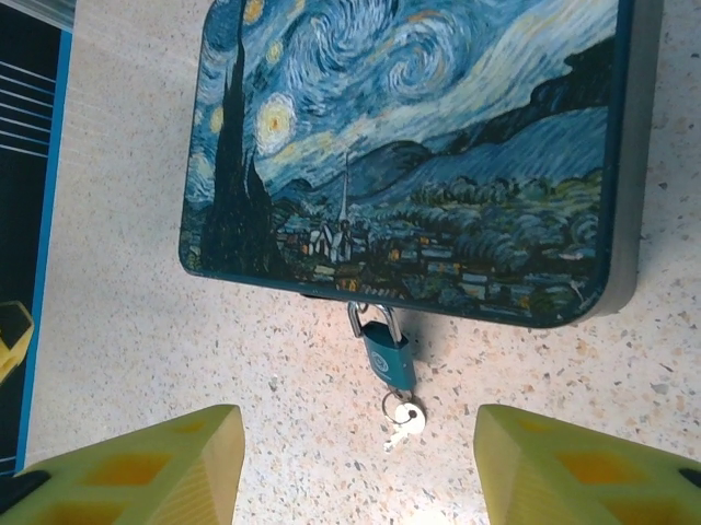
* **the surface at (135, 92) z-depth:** 422 mm
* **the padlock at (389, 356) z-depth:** 177 mm
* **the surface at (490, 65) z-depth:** 107 mm
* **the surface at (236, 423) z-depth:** 90 mm
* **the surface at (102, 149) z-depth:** 463 mm
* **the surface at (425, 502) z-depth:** 190 mm
